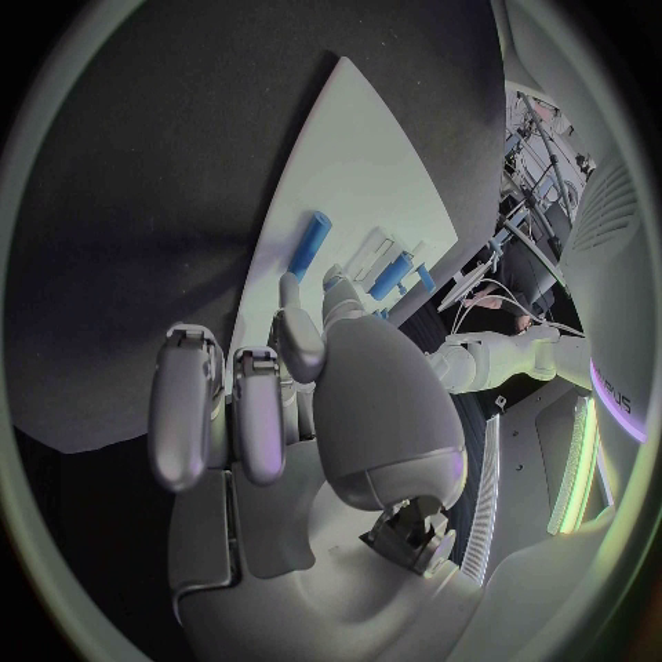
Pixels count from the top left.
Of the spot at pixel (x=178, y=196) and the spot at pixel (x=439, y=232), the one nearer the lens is the spot at pixel (x=178, y=196).
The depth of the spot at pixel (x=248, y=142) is seven centimetres.
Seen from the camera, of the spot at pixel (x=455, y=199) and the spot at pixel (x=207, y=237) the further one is the spot at pixel (x=455, y=199).
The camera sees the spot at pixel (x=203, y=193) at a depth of eight centimetres.
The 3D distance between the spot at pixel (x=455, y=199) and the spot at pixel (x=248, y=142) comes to twenty-seven centimetres.
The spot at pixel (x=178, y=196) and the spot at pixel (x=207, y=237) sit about three centimetres from each other.
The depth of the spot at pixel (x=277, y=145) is eight centimetres.
